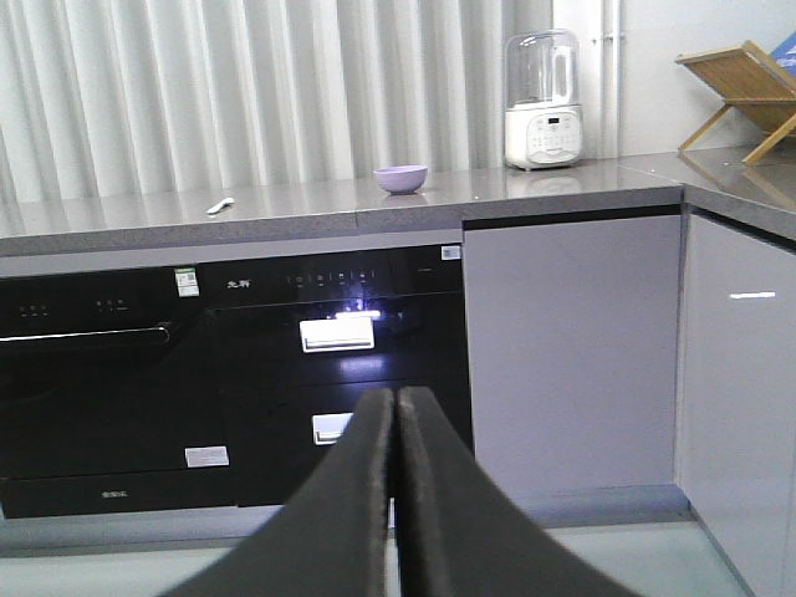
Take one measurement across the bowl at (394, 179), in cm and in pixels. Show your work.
Physical span ≈ 11.2 cm
Endpoints: (377, 181), (425, 178)
Apparent span = √((425 - 377)² + (181 - 178)²) = 48 px
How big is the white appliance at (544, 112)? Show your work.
Physical span ≈ 36.1 cm
Endpoints: (544, 31), (544, 167)
Apparent span = 167 - 31 = 136 px
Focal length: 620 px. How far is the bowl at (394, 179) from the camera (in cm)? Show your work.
Distance from the camera = focal length × physical span / apparent span = 620 × 11.2 / 48 = 144.7 cm
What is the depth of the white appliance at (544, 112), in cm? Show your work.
Distance from the camera = focal length × physical span / apparent span = 620 × 36.1 / 136 = 164.6 cm
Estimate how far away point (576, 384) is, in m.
1.418
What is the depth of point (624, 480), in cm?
149.0
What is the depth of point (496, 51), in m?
1.805
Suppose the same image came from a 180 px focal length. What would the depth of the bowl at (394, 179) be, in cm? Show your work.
Distance from the camera = focal length × physical span / apparent span = 180 × 11.2 / 48 = 42.0 cm
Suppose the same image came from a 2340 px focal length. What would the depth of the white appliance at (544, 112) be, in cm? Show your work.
Distance from the camera = focal length × physical span / apparent span = 2340 × 36.1 / 136 = 621.1 cm
